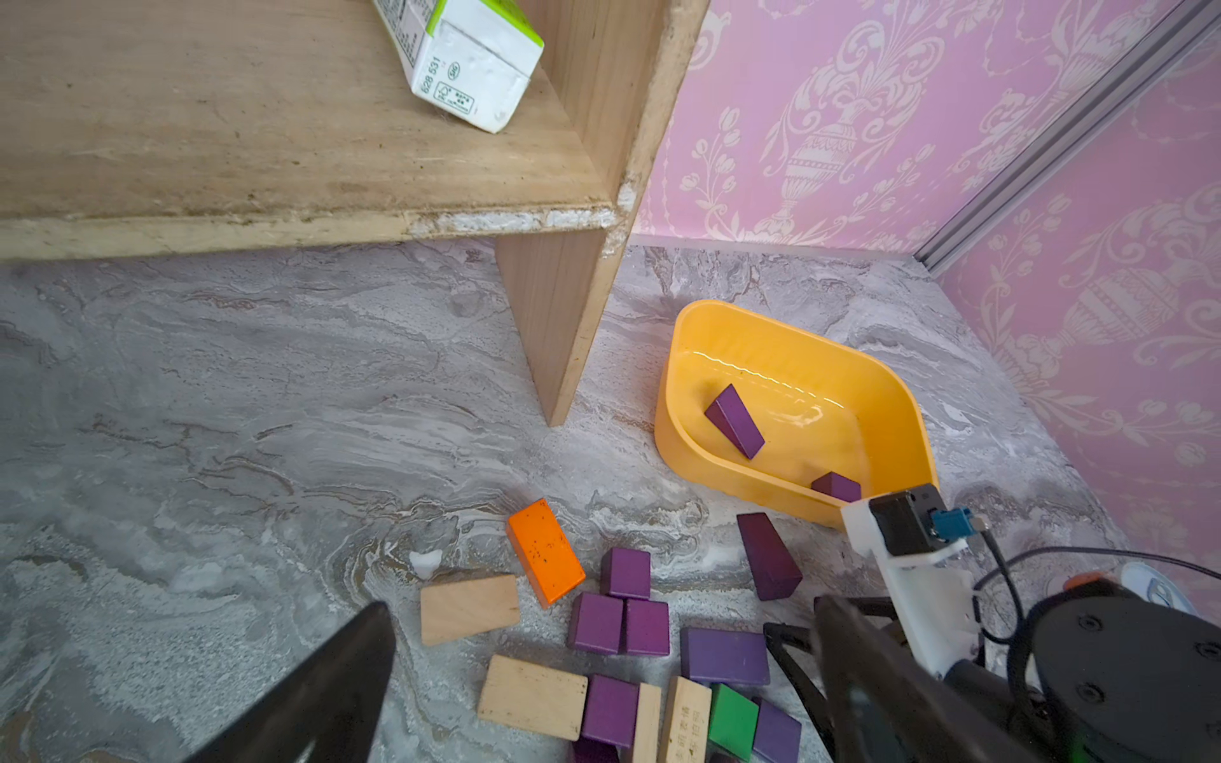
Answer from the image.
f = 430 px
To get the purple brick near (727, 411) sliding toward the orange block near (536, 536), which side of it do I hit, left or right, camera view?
right
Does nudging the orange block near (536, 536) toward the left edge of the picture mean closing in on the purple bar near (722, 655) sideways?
no
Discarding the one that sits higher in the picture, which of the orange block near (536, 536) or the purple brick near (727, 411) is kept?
the orange block
